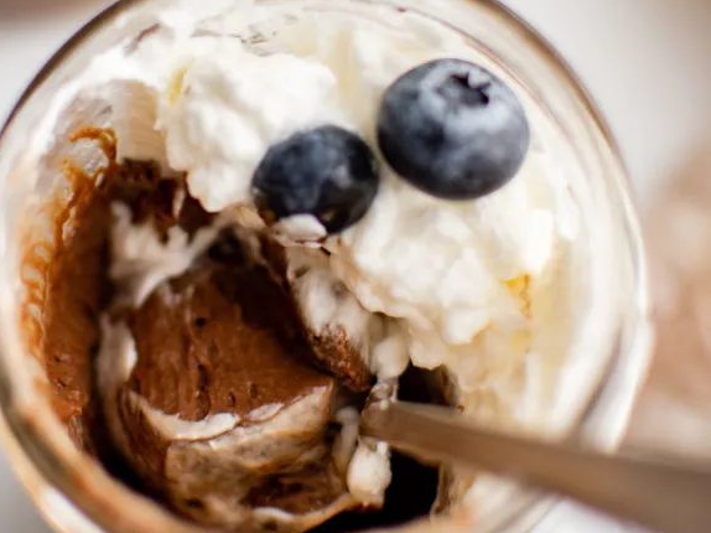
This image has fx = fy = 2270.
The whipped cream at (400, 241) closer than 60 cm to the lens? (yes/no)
Yes
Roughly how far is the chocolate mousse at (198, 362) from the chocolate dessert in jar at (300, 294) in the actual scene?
Around 1.5 cm.
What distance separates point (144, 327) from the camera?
28.2 cm or so.
